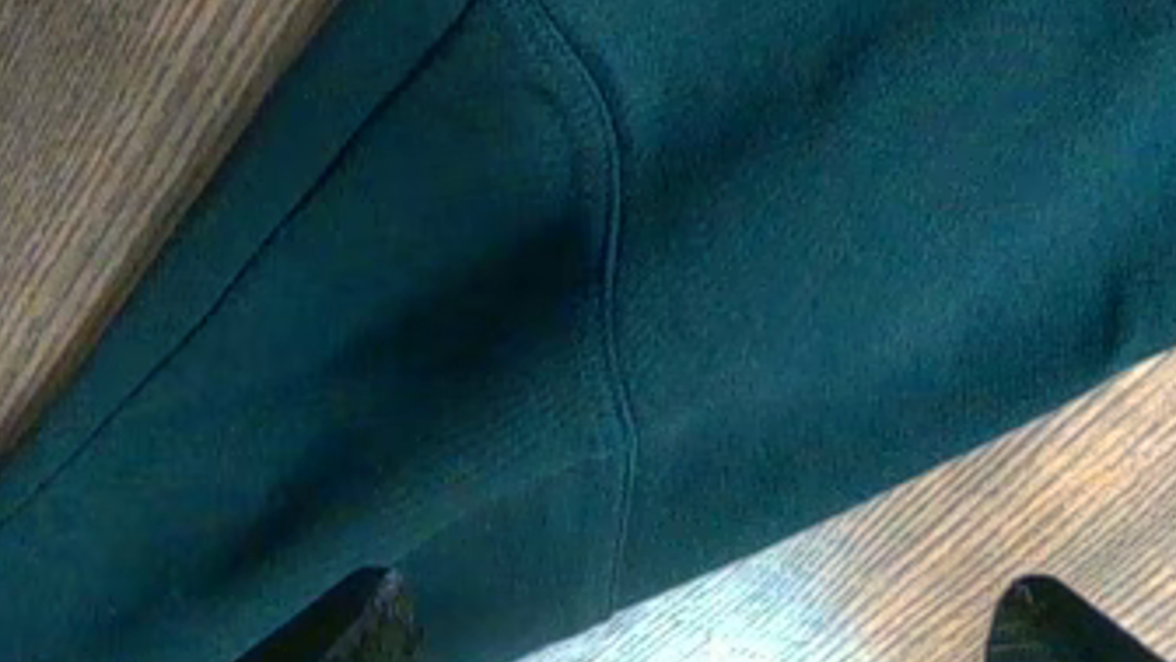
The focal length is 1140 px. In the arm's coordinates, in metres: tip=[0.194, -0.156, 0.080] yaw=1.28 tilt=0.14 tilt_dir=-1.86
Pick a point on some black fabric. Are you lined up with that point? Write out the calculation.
Black fabric: pixel (824, 106)
Where the gripper would land: (785, 198)
Offset right in the image ≈ 0.006 m
Offset up in the image ≈ 0.015 m
Image right, in the arm's axes = (cos(yaw), sin(yaw)) = (cos(1.28), sin(1.28)) = (0.287, 0.958)
Image up, in the arm's axes = (-sin(yaw), cos(yaw)) = (-0.958, 0.287)
Move = offset right × image right + offset up × image up = 0.006 × (0.287, 0.958) + 0.015 × (-0.958, 0.287) = (-0.013, 0.010) m
Goal = tip + move = (0.194, -0.156) + (-0.013, 0.010) = (0.181, -0.146) m
Length of the move = √((-0.013)² + 0.010²) = 0.016 m
Lined up (within 0.02 m)? 0.016 < 0.02, so yes
